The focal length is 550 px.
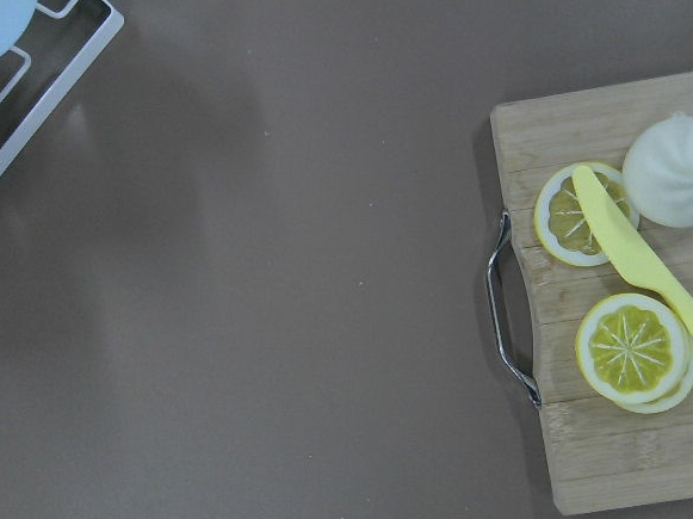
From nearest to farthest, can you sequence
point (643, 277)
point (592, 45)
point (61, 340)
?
point (643, 277) → point (592, 45) → point (61, 340)

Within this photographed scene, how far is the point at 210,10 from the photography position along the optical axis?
35.3 centimetres

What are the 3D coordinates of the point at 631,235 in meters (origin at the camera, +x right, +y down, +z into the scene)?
(0.159, -0.013, 0.306)

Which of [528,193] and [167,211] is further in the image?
[167,211]

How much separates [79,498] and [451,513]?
9.09 inches

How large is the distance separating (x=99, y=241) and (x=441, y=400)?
23.5 cm

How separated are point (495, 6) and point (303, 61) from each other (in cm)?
12.3

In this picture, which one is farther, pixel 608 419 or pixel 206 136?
pixel 206 136

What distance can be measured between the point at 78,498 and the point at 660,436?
35.2 centimetres

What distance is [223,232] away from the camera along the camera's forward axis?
348 millimetres

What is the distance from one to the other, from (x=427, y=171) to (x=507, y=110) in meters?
0.058

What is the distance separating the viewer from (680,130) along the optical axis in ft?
0.924

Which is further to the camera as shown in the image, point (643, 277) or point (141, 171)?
point (141, 171)

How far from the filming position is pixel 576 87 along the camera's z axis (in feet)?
1.089

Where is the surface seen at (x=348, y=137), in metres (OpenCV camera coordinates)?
(0.002, -0.075, 0.343)

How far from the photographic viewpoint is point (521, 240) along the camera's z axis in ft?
1.046

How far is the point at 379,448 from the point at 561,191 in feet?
0.608

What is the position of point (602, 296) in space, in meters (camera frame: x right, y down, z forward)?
(0.147, 0.021, 0.314)

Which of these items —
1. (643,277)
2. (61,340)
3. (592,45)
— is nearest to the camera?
(643,277)

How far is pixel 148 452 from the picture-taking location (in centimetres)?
34.8

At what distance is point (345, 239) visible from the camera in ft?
1.121

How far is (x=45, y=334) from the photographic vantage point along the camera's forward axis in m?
0.356

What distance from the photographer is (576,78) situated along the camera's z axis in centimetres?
33.2
